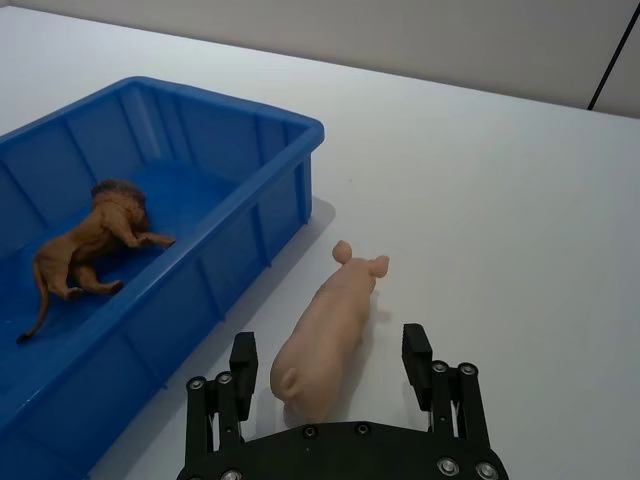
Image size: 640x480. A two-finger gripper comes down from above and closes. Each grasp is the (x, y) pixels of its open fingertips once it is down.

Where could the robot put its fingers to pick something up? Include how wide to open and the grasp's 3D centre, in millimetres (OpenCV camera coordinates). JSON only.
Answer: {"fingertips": [[291, 317], [383, 350]], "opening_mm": 49, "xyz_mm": [9, 46, 196]}

